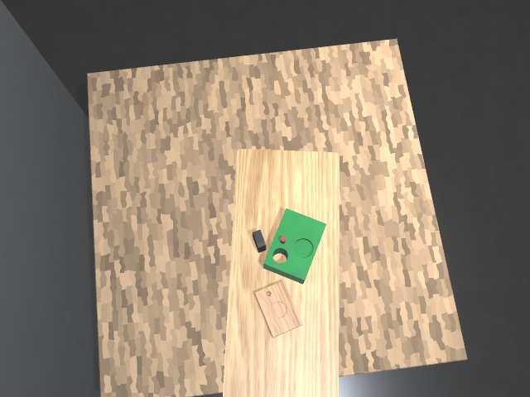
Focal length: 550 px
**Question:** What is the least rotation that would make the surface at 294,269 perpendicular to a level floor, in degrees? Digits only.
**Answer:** 90

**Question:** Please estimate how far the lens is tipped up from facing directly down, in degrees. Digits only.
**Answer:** 16

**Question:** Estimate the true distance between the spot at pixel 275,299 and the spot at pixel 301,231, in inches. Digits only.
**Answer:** 6.0

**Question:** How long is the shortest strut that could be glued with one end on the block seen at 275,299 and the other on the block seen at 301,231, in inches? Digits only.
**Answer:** 0.4

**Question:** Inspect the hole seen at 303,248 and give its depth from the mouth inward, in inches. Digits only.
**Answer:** 0.5

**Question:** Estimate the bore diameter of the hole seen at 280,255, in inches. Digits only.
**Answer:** 1.3

